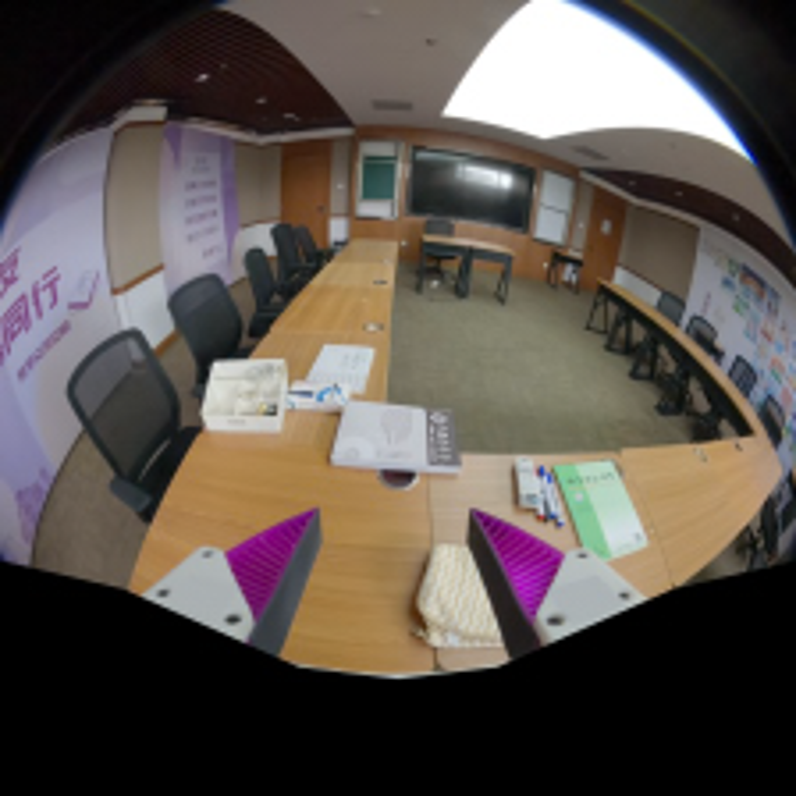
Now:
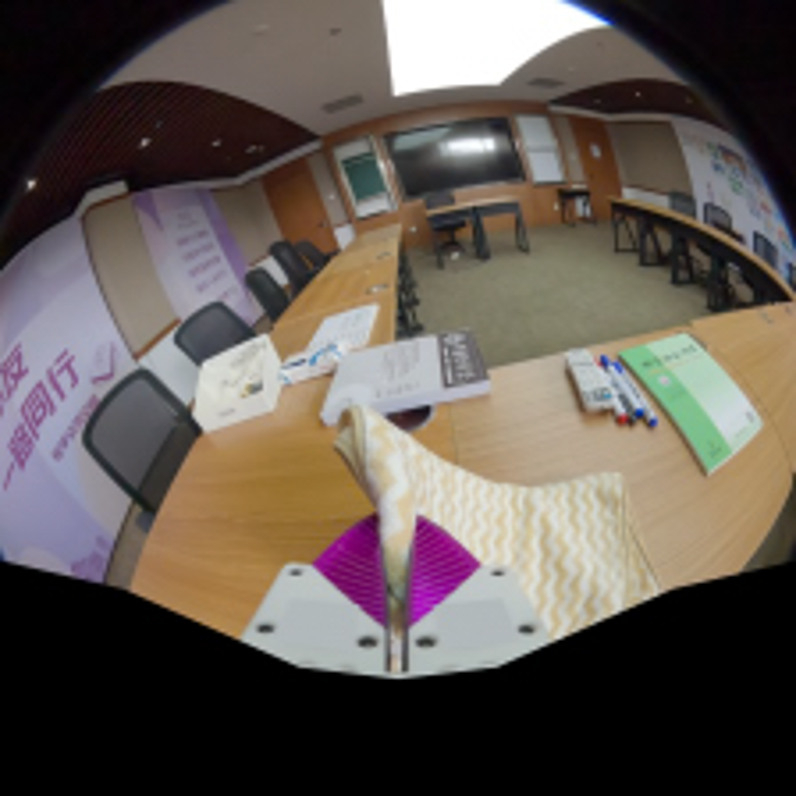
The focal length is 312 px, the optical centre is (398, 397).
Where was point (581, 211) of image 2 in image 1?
[567, 276]
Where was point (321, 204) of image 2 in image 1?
[328, 189]
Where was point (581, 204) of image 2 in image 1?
[570, 270]
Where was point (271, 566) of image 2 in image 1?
hidden
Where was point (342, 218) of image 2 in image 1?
[342, 210]
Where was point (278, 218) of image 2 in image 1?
[283, 190]
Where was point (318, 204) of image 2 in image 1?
[325, 188]
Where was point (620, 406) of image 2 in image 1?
[541, 509]
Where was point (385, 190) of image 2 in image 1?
[392, 197]
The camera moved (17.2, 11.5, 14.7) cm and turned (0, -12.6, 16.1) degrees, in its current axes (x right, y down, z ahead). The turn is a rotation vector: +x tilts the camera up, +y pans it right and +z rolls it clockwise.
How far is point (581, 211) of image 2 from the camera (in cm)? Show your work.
Same point in image 1: (567, 276)
Lens distortion: too large to triangulate
Depth: about 424.8 cm
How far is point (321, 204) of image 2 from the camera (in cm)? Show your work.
Same point in image 1: (328, 189)
Lens distortion: too large to triangulate
Depth: about 460.0 cm
